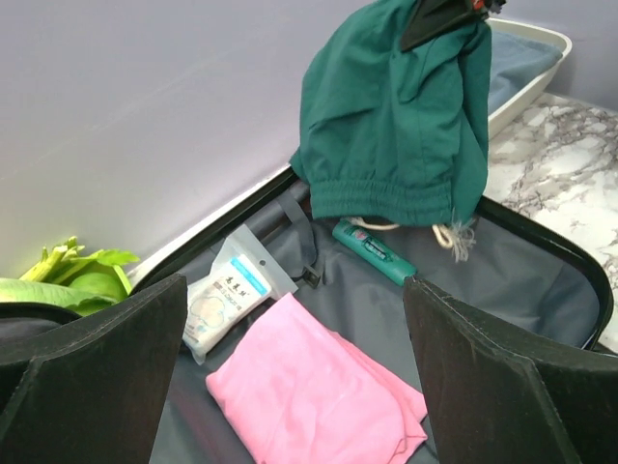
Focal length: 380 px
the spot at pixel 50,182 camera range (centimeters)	52
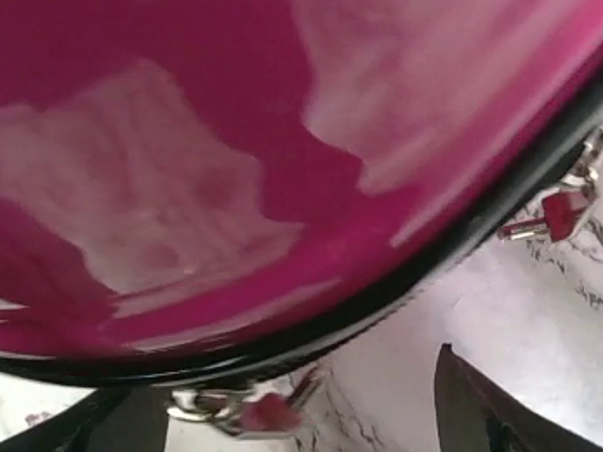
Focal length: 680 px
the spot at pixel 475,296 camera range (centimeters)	22
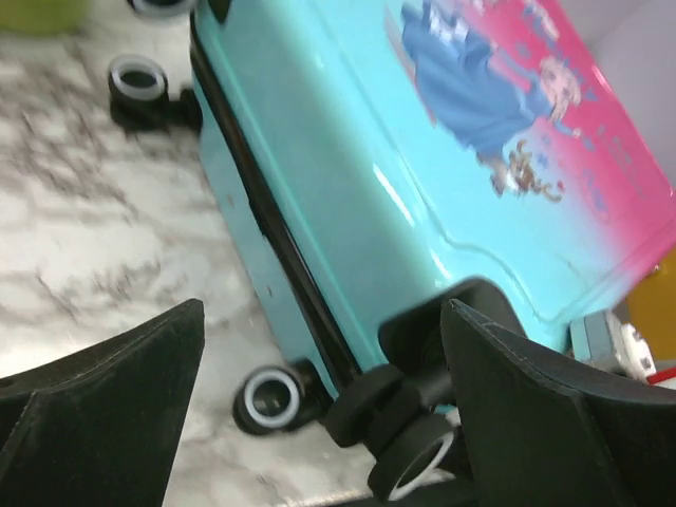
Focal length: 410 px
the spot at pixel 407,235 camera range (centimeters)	23
